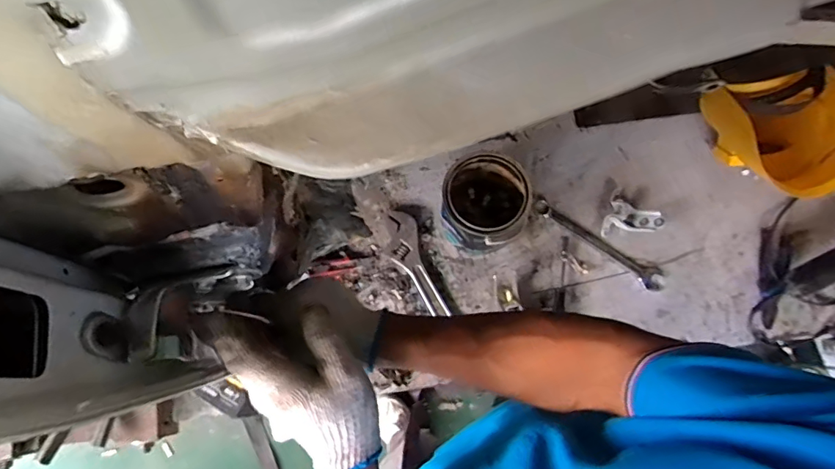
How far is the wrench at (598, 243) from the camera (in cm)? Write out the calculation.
Edges: (536, 197), (661, 284)
True size across the view ~ 30.3 cm
Size in pixels = sqrt((661 - 536)**2 + (284 - 197)**2) = 152 px
Focal length ~ 480 px
Depth = focal length * true size / size in pixels = 480 * 30.3 / 152 = 95.7 cm
